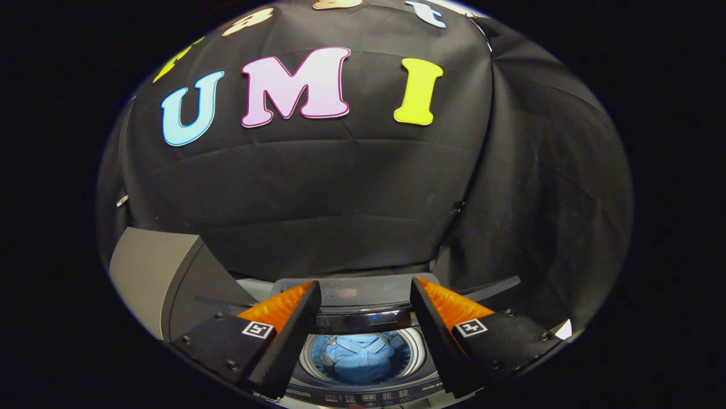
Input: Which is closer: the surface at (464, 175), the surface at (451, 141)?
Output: The surface at (451, 141).
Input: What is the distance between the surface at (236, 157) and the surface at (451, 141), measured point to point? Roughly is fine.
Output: Roughly 799 mm.
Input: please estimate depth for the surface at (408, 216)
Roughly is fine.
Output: Roughly 782 mm.
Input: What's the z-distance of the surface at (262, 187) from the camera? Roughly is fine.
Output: Roughly 588 mm.
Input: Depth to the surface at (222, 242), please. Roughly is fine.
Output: Roughly 669 mm.
